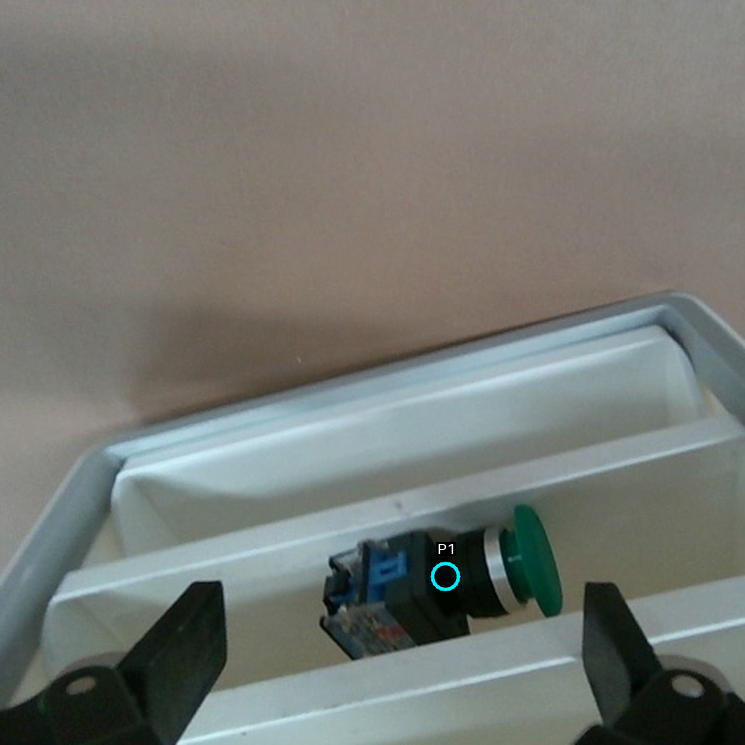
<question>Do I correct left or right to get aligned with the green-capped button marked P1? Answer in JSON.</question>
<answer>{"estimate": "right"}</answer>
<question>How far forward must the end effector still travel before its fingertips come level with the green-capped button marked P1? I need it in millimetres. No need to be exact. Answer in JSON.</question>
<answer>{"estimate_mm": 37}</answer>
